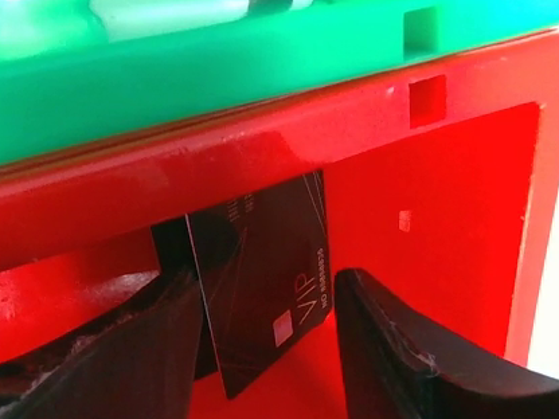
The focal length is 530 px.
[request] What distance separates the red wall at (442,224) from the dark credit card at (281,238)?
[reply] 53 millimeters
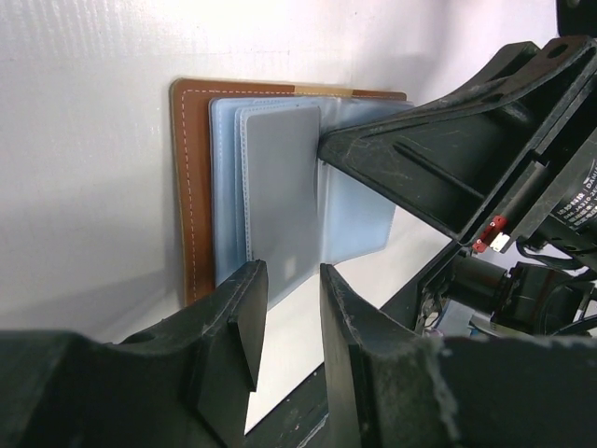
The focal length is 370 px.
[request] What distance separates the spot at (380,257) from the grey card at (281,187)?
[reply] 154 millimeters
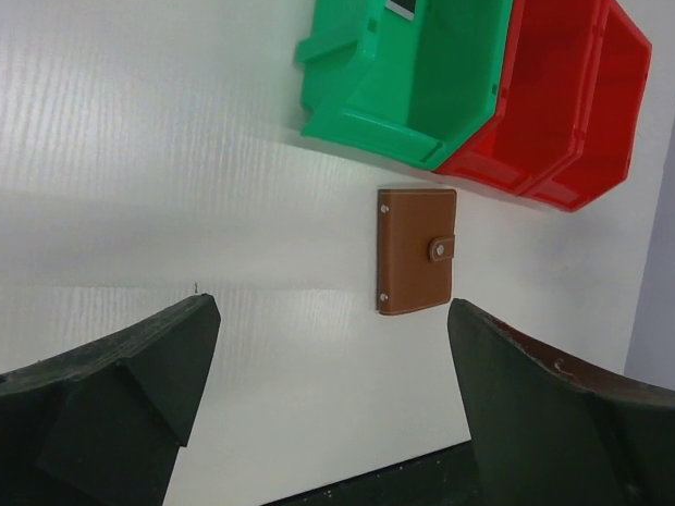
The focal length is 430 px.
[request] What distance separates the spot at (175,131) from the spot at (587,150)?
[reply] 415 millimeters
